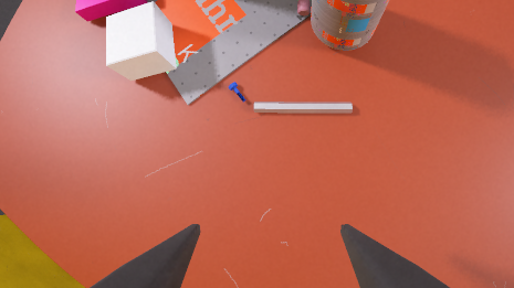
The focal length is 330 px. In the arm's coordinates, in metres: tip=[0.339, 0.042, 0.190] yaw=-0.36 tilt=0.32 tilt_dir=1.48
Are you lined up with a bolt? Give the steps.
Bolt: at (235, 89)
Where the gripper would land: (282, 207)
Gap right in the picture: about -0.036 m
Gap up in the picture: about 0.089 m
Picture right, in the arm's axes = (cos(yaw), sin(yaw)) = (cos(-0.36), sin(-0.36)) = (0.936, -0.352)
Picture up, in the arm's axes = (-sin(yaw), cos(yaw)) = (0.352, 0.936)
Move = gap right * picture right + gap up * picture up = -0.036 * (0.936, -0.352) + 0.089 * (0.352, 0.936) = (-0.002, 0.096) m
Goal = tip + move = (0.339, 0.042) + (-0.002, 0.096) = (0.337, 0.138) m
Length of the move = sqrt((-0.002)^2 + 0.096^2) = 0.096 m
Lined up (within 0.02 m)? 0.096 >= 0.02, so no
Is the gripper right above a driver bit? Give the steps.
Driver bit: at (303, 107)
Where the gripper would land: (282, 207)
Gap right in the picture: about 0.016 m
Gap up in the picture: about 0.074 m
Picture right, in the arm's axes = (cos(yaw), sin(yaw)) = (cos(-0.36), sin(-0.36)) = (0.936, -0.352)
Picture up, in the arm's axes = (-sin(yaw), cos(yaw)) = (0.352, 0.936)
Move = gap right * picture right + gap up * picture up = 0.016 * (0.936, -0.352) + 0.074 * (0.352, 0.936) = (0.041, 0.064) m
Goal = tip + move = (0.339, 0.042) + (0.041, 0.064) = (0.380, 0.106) m
Length of the move = sqrt(0.041^2 + 0.064^2) = 0.076 m
Lined up (within 0.02 m)? 0.076 >= 0.02, so no
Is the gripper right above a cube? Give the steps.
Cube: at (139, 42)
Where the gripper would land: (282, 207)
Gap right in the picture: about -0.102 m
Gap up in the picture: about 0.117 m
Picture right, in the arm's axes = (cos(yaw), sin(yaw)) = (cos(-0.36), sin(-0.36)) = (0.936, -0.352)
Picture up, in the arm's axes = (-sin(yaw), cos(yaw)) = (0.352, 0.936)
Move = gap right * picture right + gap up * picture up = -0.102 * (0.936, -0.352) + 0.117 * (0.352, 0.936) = (-0.054, 0.145) m
Goal = tip + move = (0.339, 0.042) + (-0.054, 0.145) = (0.285, 0.187) m
Length of the move = sqrt((-0.054)^2 + 0.145^2) = 0.155 m
Lined up (within 0.02 m)? 0.155 >= 0.02, so no
